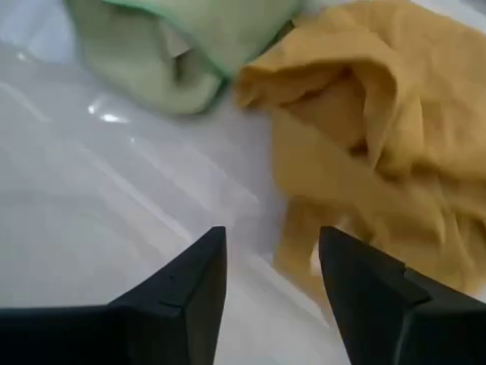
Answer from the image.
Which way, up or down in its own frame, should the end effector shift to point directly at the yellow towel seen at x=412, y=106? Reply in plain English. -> To aim directly at the yellow towel seen at x=412, y=106, the end effector must shift, in its own frame, up.
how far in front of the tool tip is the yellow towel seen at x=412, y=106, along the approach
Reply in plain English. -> Depth-wise, along the approach, the yellow towel seen at x=412, y=106 lies in front of the fingers by 72 millimetres.
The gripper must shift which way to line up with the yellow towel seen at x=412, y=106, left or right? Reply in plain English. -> To line up with the yellow towel seen at x=412, y=106, the gripper must shift right.
